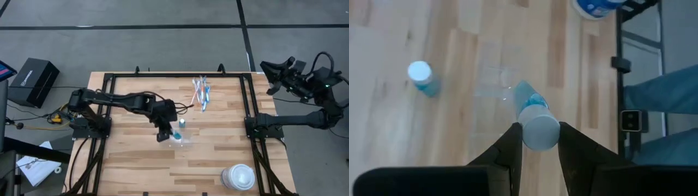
In camera coordinates, the tiny blue-green tube at x=531, y=111 has a depth of 109 millimeters.
In camera coordinates, the spot at pixel x=411, y=116 has a depth of 262 millimeters.
The estimated depth of the spot at pixel x=391, y=49 from the camera is 265 millimeters.
The 3D distance between the spot at pixel x=543, y=49 and the tiny blue-green tube at x=531, y=111 comes to 272 millimeters.
